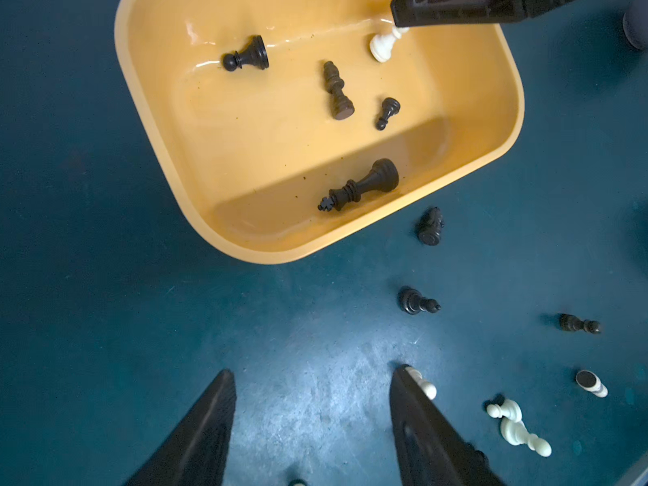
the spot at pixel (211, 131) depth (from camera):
19.2 cm
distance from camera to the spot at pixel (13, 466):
14.8 cm
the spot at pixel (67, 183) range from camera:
16.6 cm
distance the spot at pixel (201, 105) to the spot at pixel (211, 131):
1.9 cm
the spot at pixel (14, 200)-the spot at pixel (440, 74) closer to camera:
the spot at pixel (14, 200)
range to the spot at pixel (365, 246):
22.3 cm
